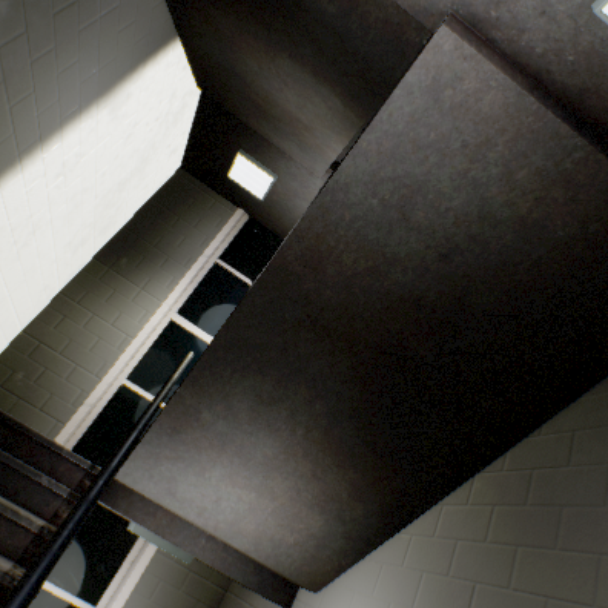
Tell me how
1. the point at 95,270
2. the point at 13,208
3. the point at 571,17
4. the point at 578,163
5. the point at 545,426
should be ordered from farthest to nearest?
the point at 95,270, the point at 13,208, the point at 545,426, the point at 578,163, the point at 571,17

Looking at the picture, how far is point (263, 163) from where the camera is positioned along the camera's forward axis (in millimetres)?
5405

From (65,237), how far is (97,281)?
1.09 m

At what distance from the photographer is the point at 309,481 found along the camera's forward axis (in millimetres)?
2845

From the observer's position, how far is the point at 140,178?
5117mm

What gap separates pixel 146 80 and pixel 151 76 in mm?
56

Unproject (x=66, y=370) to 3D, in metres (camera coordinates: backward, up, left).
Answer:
(-5.01, -0.63, 2.29)

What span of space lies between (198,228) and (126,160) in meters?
1.65

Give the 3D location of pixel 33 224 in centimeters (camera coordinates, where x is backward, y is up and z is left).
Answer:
(-364, 59, 194)

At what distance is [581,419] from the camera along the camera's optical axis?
6.98ft

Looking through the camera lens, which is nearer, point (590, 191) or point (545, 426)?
point (590, 191)

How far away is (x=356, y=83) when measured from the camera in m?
2.46

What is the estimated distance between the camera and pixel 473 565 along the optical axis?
7.32 feet

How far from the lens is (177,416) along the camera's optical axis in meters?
2.80

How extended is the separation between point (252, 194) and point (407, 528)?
414cm

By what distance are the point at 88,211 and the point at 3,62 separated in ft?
7.35

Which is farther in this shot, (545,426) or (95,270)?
(95,270)

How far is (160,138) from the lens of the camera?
4.85 m

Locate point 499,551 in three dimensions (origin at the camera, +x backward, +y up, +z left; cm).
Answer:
(-214, -105, -84)

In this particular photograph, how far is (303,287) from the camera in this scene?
223 centimetres

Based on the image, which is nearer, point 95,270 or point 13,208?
point 13,208

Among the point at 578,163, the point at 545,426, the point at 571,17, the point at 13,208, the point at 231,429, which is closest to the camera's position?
the point at 571,17

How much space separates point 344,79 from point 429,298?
4.18 ft
